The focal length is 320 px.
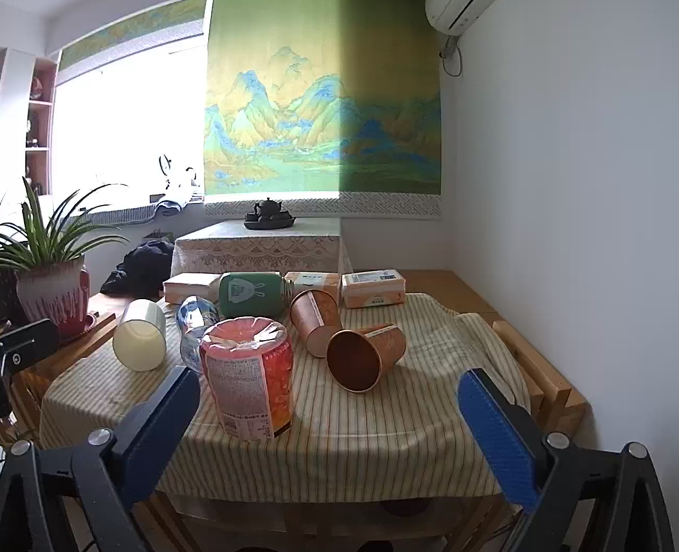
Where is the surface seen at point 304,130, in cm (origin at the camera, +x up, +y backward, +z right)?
(86.7, -179.3, -20.3)

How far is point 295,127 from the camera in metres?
1.79

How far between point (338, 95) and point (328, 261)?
1.11m

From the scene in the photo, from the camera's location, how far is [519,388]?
363 millimetres

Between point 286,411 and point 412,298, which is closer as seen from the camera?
point 286,411

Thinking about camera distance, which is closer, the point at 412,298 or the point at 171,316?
the point at 171,316

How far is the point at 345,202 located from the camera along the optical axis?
6.317ft

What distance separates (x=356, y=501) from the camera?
0.906 ft

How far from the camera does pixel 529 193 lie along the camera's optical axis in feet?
3.50

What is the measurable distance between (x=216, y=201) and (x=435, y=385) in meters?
1.87

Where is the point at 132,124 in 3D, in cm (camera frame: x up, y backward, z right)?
(142.4, -233.0, -191.9)

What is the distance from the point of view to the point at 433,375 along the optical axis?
372mm

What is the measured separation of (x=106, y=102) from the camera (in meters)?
2.23

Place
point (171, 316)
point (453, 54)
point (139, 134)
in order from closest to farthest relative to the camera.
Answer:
point (171, 316), point (453, 54), point (139, 134)

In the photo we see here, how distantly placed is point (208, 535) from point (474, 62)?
2283mm

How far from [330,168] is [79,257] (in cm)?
159.9

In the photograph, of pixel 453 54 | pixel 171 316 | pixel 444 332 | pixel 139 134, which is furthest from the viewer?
pixel 139 134

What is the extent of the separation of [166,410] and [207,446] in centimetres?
23.4

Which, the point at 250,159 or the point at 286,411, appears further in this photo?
the point at 250,159

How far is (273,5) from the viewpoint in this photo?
4.960 feet

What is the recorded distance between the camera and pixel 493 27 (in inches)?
41.58

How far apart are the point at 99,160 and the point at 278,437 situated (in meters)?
3.38

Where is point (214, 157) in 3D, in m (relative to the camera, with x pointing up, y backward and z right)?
(0.745, -1.832, -0.777)
